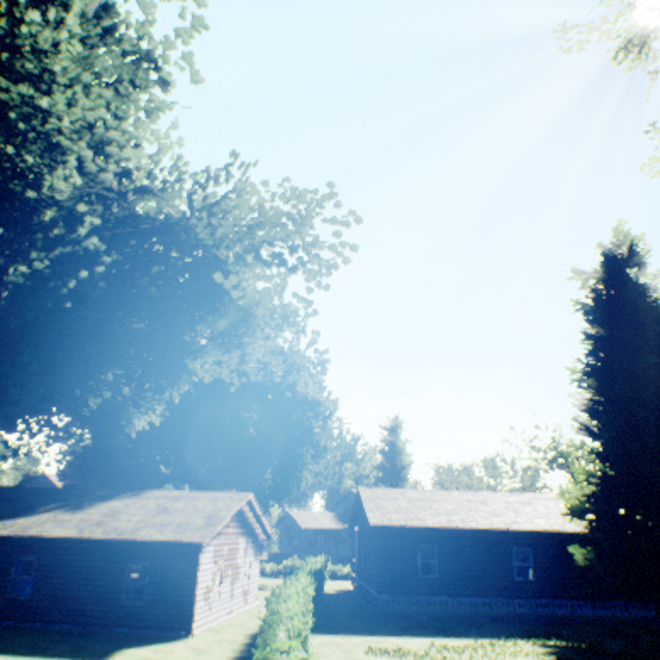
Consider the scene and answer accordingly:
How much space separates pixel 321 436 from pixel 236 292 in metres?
26.8

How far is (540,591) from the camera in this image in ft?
90.7

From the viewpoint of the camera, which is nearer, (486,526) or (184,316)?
(184,316)

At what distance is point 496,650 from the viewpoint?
66.1 feet

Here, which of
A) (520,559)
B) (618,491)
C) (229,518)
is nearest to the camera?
(229,518)

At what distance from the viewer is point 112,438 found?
4603 centimetres

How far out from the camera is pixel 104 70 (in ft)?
54.6

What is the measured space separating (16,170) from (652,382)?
26.7 m

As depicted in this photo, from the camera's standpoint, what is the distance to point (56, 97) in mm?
14435

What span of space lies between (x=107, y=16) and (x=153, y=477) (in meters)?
34.2

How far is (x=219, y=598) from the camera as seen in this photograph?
2373 centimetres

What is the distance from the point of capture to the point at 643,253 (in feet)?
95.5

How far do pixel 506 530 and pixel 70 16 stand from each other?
89.9ft

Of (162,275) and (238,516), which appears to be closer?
(162,275)

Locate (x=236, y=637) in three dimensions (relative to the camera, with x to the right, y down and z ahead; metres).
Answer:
(-3.71, 12.23, 21.01)

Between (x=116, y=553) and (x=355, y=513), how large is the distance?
61.3ft

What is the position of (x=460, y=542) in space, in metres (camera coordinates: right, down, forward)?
(6.89, 11.27, 28.27)

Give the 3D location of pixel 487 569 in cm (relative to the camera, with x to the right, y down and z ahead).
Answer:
(822, 1255, 2788)

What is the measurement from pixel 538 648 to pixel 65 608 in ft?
62.1

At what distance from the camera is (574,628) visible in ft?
83.6

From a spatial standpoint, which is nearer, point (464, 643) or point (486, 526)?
point (464, 643)

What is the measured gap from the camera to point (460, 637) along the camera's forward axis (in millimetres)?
22594

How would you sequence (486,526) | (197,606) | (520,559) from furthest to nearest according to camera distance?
(520,559) > (486,526) > (197,606)
